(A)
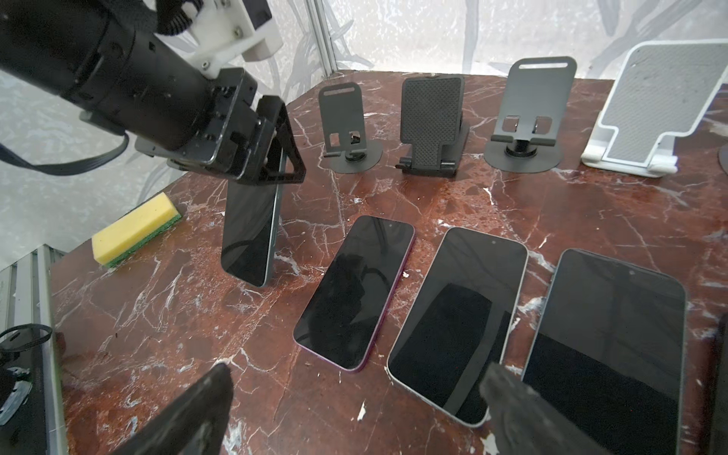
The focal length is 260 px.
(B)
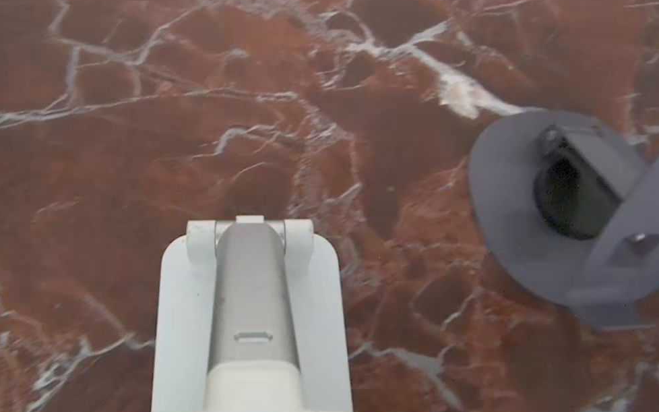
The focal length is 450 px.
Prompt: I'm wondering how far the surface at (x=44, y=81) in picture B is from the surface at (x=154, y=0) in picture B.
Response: 6.6 centimeters

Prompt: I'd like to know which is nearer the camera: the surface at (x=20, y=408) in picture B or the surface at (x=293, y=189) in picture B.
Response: the surface at (x=20, y=408) in picture B

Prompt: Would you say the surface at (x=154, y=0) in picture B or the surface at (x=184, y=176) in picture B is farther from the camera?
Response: the surface at (x=154, y=0) in picture B

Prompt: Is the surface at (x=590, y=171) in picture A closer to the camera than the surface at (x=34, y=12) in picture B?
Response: no

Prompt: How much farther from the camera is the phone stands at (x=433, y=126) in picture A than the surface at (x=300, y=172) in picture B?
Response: 10.2 centimeters

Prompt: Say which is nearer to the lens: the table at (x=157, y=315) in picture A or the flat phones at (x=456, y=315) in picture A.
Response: the flat phones

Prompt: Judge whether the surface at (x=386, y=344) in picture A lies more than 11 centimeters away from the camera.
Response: yes

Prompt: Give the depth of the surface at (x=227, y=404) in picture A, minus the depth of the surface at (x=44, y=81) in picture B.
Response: -9.7 centimeters

